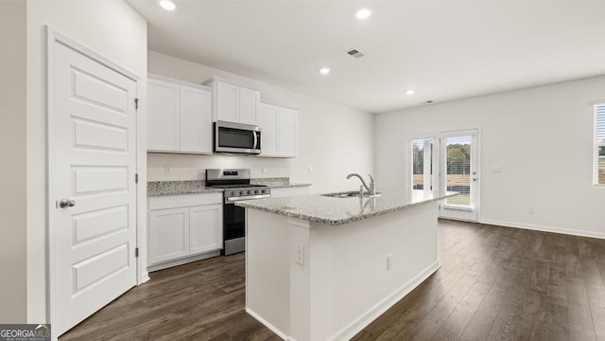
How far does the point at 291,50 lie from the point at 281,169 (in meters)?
2.22

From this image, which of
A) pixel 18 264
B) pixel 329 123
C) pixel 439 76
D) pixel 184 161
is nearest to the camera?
pixel 18 264

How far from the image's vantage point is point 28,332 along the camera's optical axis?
1.61 m

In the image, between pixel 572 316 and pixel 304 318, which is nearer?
pixel 304 318

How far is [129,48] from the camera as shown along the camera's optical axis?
251 centimetres

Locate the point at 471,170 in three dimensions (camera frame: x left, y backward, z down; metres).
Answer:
(-3.67, -5.70, -0.01)

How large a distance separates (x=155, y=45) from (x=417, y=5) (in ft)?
9.91

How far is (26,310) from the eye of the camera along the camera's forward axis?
160 cm

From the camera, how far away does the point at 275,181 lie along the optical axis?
4.87m

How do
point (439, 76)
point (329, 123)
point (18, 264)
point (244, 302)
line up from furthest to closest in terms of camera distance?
point (329, 123) > point (439, 76) > point (244, 302) > point (18, 264)

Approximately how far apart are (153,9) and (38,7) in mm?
1046

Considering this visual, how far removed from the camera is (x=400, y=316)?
6.79 feet

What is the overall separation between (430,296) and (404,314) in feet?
1.45

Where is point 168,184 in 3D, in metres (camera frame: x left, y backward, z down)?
(1.79, -3.51, 0.18)

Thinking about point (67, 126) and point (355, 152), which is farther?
point (355, 152)

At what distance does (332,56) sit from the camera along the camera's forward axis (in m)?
3.58

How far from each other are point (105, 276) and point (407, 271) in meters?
2.70

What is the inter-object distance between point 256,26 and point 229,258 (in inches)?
110

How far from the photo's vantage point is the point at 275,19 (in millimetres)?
2697

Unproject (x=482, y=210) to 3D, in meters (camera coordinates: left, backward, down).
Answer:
(-3.80, -5.53, 0.85)

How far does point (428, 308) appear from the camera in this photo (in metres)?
2.19

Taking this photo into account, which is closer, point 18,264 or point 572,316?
point 18,264

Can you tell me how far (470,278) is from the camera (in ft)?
9.05
